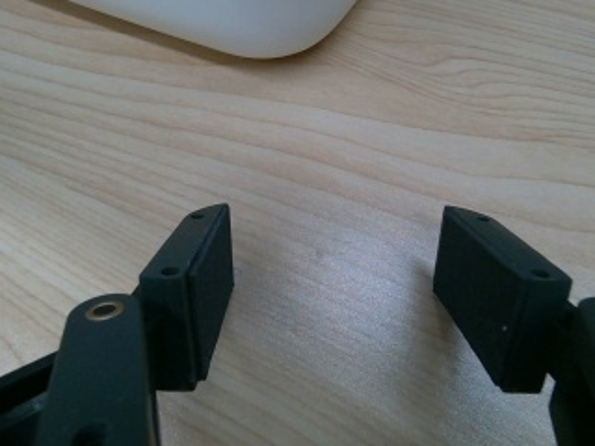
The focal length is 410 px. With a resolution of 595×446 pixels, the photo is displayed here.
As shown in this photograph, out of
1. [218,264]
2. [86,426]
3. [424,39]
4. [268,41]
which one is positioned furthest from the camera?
[424,39]

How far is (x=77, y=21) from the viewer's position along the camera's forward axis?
16.3 cm

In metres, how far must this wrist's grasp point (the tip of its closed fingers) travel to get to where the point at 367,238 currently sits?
0.010

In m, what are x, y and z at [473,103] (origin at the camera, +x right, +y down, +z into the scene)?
(0.061, -0.042, 0.140)

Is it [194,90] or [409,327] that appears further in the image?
[194,90]

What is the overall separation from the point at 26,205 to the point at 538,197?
154 mm

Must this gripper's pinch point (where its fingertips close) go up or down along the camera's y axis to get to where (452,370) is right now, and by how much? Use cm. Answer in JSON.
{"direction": "down", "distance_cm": 2.9}

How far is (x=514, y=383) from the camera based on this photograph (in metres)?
0.071

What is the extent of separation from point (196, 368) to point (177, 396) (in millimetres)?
30

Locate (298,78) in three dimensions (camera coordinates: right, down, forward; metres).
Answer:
(0.000, -0.052, 0.146)

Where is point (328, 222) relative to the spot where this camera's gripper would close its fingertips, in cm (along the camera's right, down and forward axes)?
(-0.1, -0.7, 0.5)

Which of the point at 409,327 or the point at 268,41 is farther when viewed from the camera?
the point at 268,41

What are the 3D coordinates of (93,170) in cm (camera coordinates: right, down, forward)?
(-6.4, -1.7, 12.7)

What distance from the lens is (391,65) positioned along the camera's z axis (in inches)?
5.87

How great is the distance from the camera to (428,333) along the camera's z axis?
0.333 ft

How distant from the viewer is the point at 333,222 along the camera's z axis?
11.7cm

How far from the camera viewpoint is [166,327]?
0.221ft

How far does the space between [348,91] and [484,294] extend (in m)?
0.092

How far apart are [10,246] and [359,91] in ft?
0.391

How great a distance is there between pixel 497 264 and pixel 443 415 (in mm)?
42

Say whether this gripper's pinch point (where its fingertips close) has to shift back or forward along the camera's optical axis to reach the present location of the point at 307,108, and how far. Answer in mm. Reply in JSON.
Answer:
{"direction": "forward", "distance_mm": 26}

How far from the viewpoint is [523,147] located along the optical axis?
0.428 ft

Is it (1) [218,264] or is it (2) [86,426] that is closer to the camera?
(2) [86,426]

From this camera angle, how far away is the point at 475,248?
7.8 cm

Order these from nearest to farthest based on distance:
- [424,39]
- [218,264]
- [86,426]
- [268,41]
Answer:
[86,426] → [218,264] → [268,41] → [424,39]

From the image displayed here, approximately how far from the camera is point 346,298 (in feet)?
0.348

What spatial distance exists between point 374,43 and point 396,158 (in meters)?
0.056
